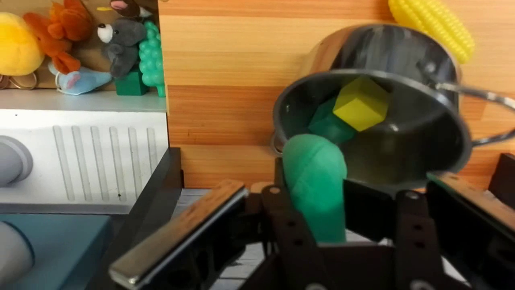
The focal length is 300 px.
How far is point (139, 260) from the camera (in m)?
0.087
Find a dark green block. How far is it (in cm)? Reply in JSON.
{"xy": [129, 85], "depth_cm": 35.7}
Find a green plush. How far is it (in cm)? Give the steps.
Location: (314, 162)
Edges: (288, 188), (342, 188)
Span in the image = 342 - 288 = 54 px
Real span ≈ 2.6 cm
Distance from the camera = focal length · real span / span in the image = 300 · 2.6 / 54 = 14.4 cm
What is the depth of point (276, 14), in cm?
25.9
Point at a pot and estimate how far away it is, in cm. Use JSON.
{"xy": [399, 61], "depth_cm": 17.9}
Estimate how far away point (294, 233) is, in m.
0.090
